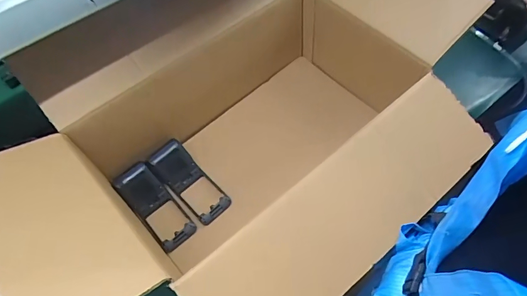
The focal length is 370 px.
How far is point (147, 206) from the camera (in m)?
0.716
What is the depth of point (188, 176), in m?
0.739
